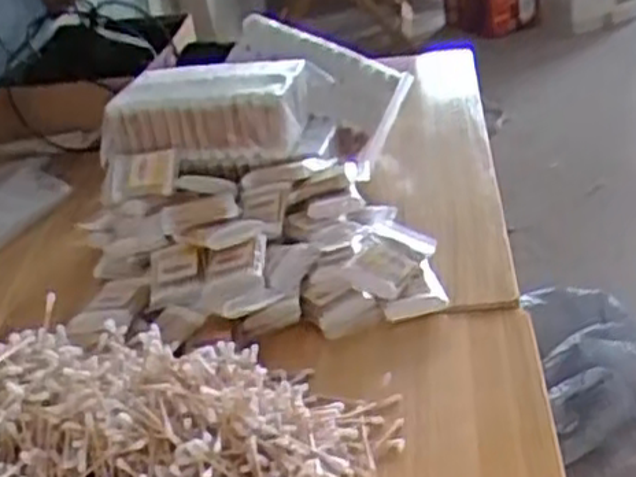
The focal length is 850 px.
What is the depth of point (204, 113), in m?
0.94
